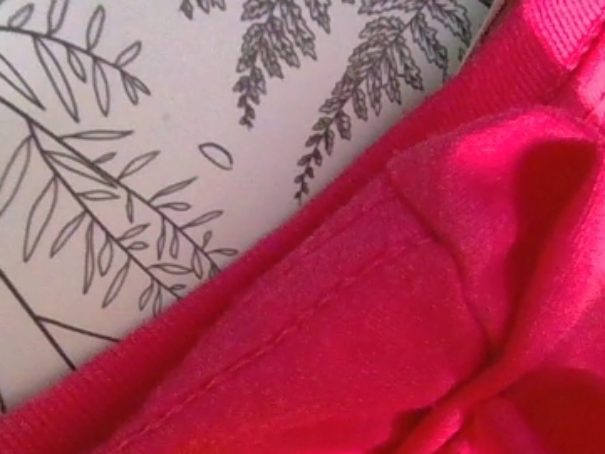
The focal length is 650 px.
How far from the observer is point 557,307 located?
93 millimetres

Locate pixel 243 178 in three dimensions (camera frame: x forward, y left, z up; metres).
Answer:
(0.083, 0.008, 0.006)

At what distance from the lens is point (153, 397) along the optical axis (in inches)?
3.18

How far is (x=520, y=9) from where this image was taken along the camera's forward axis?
92 mm

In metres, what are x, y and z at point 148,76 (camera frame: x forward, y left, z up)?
(0.074, 0.017, 0.017)

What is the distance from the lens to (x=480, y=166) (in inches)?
3.48

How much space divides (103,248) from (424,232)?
42 mm

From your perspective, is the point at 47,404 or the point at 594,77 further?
the point at 594,77

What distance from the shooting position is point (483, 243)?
0.090 m

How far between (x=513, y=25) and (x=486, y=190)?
0.024 meters

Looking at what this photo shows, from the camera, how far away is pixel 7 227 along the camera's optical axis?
0.070 m

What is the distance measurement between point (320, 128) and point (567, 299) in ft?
0.139

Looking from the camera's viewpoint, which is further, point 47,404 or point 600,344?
point 600,344

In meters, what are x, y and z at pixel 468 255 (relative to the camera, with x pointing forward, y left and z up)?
(0.089, -0.022, -0.004)

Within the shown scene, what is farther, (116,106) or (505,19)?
(505,19)

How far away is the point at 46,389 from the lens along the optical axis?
0.077 metres

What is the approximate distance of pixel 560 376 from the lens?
0.325 ft

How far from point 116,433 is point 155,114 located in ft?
0.129

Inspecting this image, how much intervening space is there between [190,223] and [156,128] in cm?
1.3

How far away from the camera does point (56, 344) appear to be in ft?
0.251
